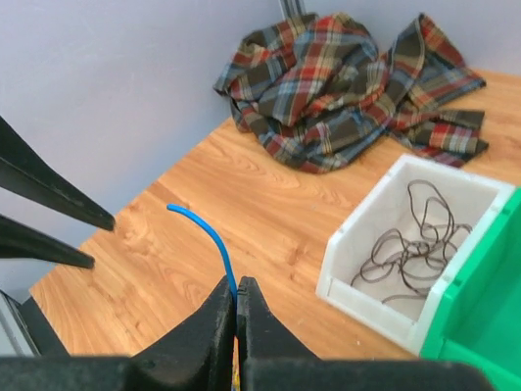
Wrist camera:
Any idea how wide the white bin near (475, 195) is? Use metres. Roughly is fine. Leave out the unit.
Answer: 0.12
Do you think the plaid cloth near (322, 93) or the white bin near (475, 195) is closer to the camera?
Answer: white bin
Length of the white bin near (475, 195) (longest side)? Use metres. Roughly is fine. Leave out the unit.
Answer: 0.19
Please compute the straight-line distance between the white bin near (475, 195) and the plaid cloth near (322, 93). Use metres. Roughly is fine. Leave out the unit.
Answer: 0.31
